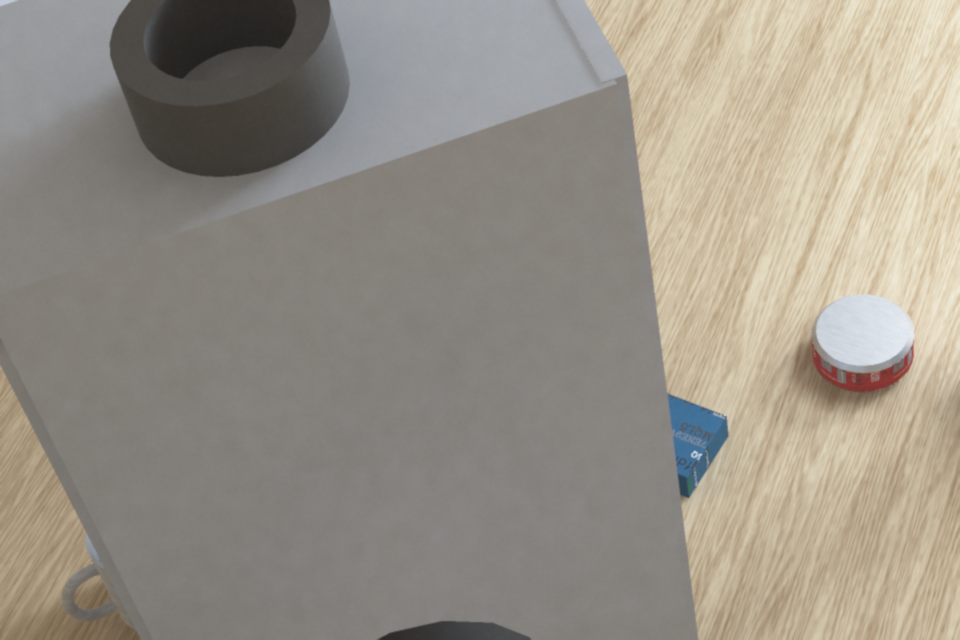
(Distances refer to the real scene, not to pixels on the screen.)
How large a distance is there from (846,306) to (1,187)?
0.913 metres

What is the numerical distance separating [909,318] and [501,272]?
0.748 m

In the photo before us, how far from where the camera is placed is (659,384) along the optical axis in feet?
3.925

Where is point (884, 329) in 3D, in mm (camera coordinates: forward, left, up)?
(1734, -339, -8)

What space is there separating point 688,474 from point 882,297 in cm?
24.1

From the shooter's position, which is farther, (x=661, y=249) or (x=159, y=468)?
(x=661, y=249)

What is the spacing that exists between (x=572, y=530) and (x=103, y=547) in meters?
0.292

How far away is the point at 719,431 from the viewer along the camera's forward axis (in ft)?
5.594

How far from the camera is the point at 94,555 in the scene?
5.413 feet

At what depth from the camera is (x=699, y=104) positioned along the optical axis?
6.521 feet

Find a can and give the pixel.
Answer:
(862, 343)

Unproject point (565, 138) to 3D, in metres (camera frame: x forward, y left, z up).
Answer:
(1.026, -0.042, 0.090)

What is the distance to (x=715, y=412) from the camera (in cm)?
171.1

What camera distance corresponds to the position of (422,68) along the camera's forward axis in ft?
3.406

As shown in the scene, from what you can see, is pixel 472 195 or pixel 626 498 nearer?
pixel 472 195

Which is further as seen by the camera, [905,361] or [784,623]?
[905,361]

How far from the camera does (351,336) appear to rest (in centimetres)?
107.9

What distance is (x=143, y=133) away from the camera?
101.7 cm
